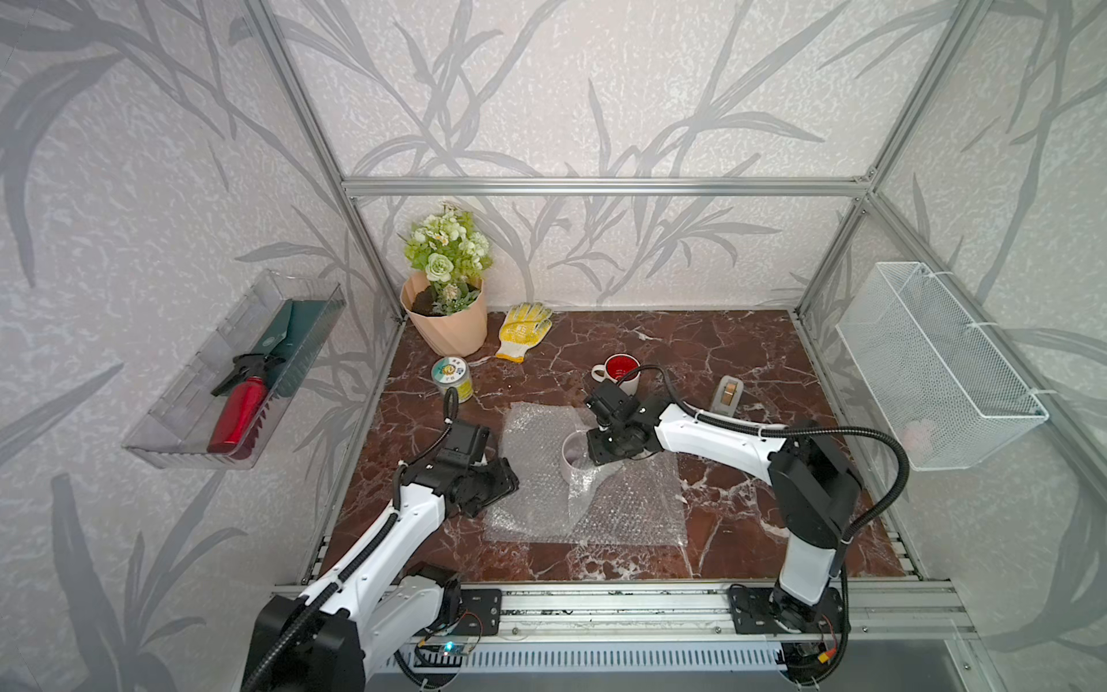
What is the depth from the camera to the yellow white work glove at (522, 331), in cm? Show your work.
Edges: (502, 323), (543, 339)
True span ≈ 12.6 cm
Span in the image = √((543 - 502)² + (339 - 323)²) = 44 px
Focal length ≈ 420 px
Distance from the camera = focal length · true span / span in the image = 420 · 12.6 / 44 = 120.3 cm
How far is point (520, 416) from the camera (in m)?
0.978
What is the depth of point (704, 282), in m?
1.210
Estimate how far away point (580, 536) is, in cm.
83.6
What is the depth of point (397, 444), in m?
0.965
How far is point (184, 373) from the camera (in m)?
0.602
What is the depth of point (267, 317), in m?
0.768
